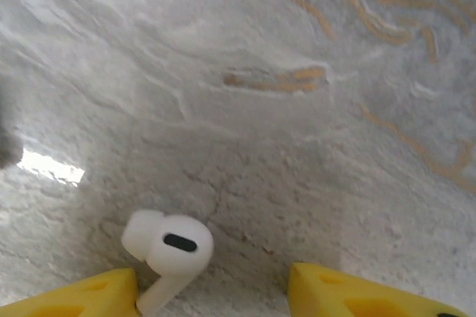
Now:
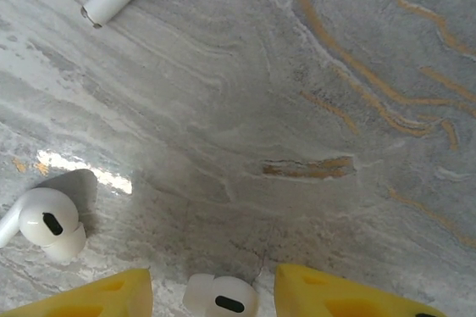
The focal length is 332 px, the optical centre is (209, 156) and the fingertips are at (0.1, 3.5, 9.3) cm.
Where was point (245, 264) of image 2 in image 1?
[199, 199]
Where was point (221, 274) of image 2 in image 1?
[170, 212]
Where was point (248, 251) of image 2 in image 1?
[203, 183]
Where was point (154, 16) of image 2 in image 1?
out of view
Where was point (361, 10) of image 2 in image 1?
out of view
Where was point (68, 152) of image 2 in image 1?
out of view
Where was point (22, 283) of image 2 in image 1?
out of view
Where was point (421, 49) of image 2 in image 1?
out of view
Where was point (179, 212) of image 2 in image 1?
[122, 133]
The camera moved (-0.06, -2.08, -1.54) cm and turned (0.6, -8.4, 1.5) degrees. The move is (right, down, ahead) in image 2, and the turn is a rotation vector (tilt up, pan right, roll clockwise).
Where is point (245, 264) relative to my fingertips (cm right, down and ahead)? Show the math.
Same point in image 1: (199, 199)
Lens distortion: small
Corrected for the turn = (199, 199) rotated by (-0.6, 8.4, -1.5) degrees = (249, 202)
Disparity in y = 202 - 264 = -62 px
Pixels from centre = 202 - 156 = 46 px
Depth = (focal length * move down - pixels from centre * move ahead) / disparity = (332 * (-2.08) - 46 * (-1.54)) / (-62) = (-690.56 - (-70.84)) / (-62) = -619.72 / (-62) = 10.0 cm
Right of the camera = (x - centre x) * depth / focal length = (245 - 209) * 10.0 / 332 = 1.1 cm
Down from the camera = (y - centre y) * depth / focal length = (264 - 156) * 10.0 / 332 = 3.3 cm
Offset = (right, down, depth) - fingertips = (1.1, 3.3, 10.0) - (0.1, 3.5, 9.3) = (1.0, -0.2, 0.7) cm
Would the fingertips close on that exact spot? maybe
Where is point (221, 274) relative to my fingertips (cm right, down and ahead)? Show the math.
Same point in image 1: (170, 212)
Lens distortion: small
Corrected for the turn = (170, 212) rotated by (-0.6, 8.4, -1.5) degrees = (220, 216)
Disparity in y = 216 - 274 = -58 px
Pixels from centre = 216 - 156 = 60 px
Depth = (focal length * move down - pixels from centre * move ahead) / disparity = (332 * (-2.08) - 60 * (-1.54)) / (-58) = (-690.56 - (-92.4)) / (-58) = -598.16 / (-58) = 10.3 cm
Right of the camera = (x - centre x) * depth / focal length = (221 - 209) * 10.3 / 332 = 0.4 cm
Down from the camera = (y - centre y) * depth / focal length = (274 - 156) * 10.3 / 332 = 3.7 cm
Offset = (right, down, depth) - fingertips = (0.4, 3.7, 10.3) - (0.1, 3.5, 9.3) = (0.3, 0.2, 1.0) cm
Would the fingertips close on that exact spot? maybe
